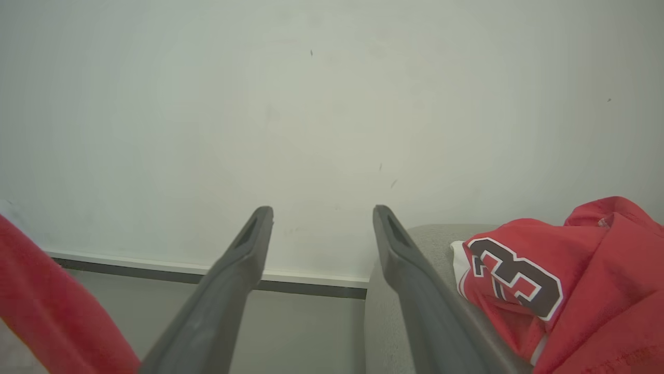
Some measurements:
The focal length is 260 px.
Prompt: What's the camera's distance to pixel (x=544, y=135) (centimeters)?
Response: Around 46.4 cm

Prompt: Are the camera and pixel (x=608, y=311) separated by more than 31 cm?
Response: No

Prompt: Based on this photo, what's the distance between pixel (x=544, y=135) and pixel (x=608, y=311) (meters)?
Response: Around 0.411 m

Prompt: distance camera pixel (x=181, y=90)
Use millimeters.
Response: Around 486 mm

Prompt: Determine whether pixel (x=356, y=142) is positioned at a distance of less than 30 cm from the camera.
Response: No

